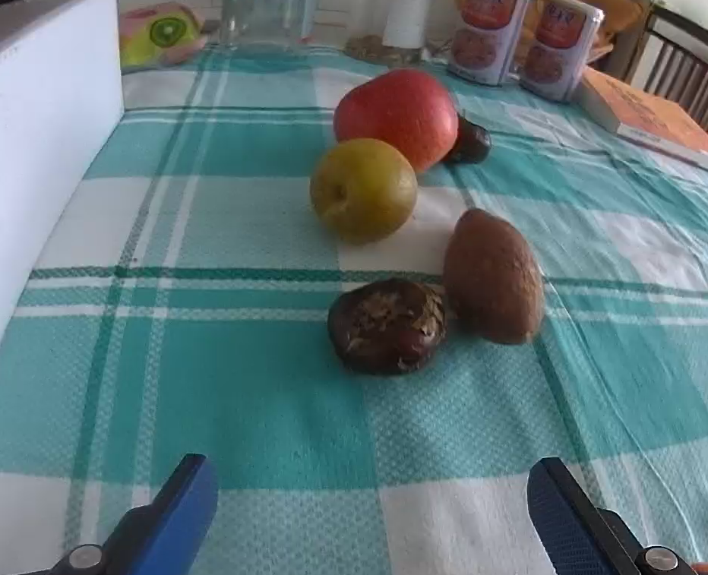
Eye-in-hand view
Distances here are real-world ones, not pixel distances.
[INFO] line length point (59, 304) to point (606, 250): 29 centimetres
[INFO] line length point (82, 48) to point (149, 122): 9 centimetres
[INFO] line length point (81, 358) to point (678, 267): 34 centimetres
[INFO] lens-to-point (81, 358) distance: 16 centimetres
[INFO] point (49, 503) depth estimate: 11 centimetres
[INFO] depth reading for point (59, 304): 17 centimetres
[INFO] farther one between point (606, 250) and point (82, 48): point (606, 250)
